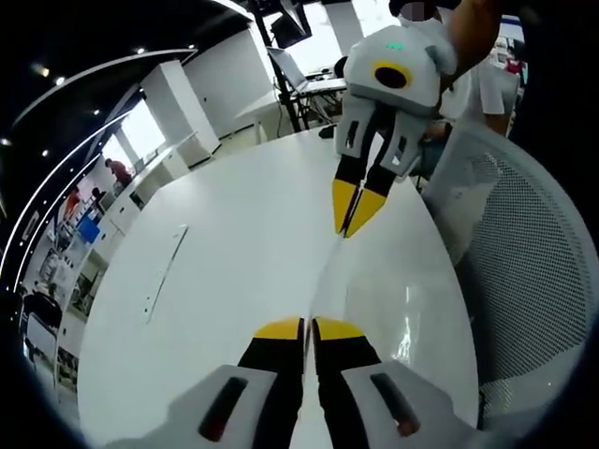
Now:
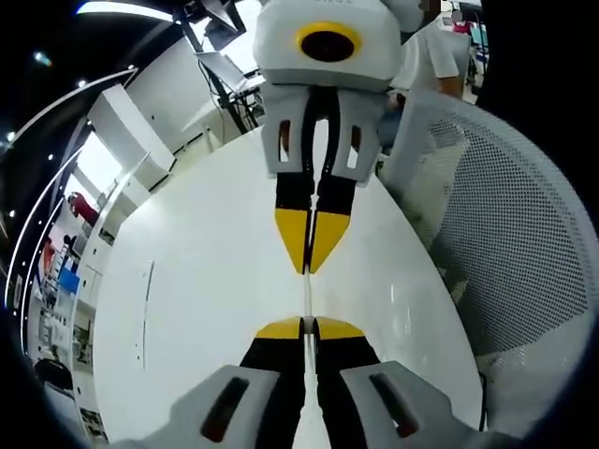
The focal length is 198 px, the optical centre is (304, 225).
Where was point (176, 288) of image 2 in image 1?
[206, 253]
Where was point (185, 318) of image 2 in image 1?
[209, 281]
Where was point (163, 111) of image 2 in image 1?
[216, 96]
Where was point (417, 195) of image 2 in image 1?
[450, 214]
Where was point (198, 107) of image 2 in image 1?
[254, 98]
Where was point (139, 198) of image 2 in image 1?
[178, 172]
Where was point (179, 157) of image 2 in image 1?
[224, 143]
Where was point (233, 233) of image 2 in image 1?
[276, 215]
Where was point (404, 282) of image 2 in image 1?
[426, 286]
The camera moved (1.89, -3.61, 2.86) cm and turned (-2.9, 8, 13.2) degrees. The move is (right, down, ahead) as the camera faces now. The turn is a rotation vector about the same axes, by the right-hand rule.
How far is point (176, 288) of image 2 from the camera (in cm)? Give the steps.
Match in image 1: (206, 253)
Lens distortion: too large to triangulate
Depth: about 33.9 cm
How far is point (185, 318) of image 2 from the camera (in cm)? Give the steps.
Match in image 1: (209, 281)
Lens distortion: too large to triangulate
Depth: about 28.7 cm
